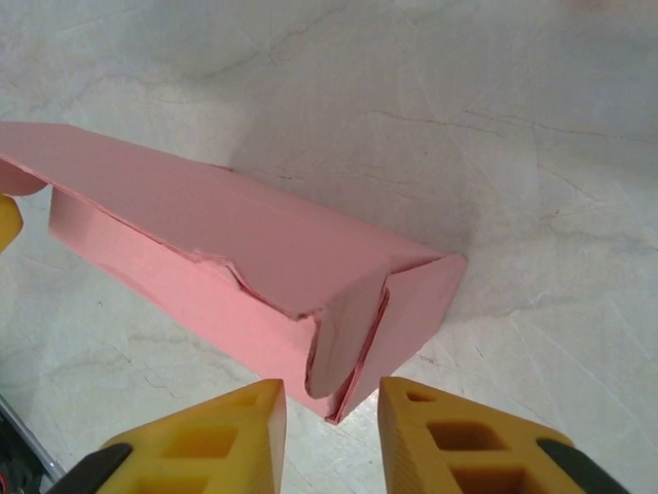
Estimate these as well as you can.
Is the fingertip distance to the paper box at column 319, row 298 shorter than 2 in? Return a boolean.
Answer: True
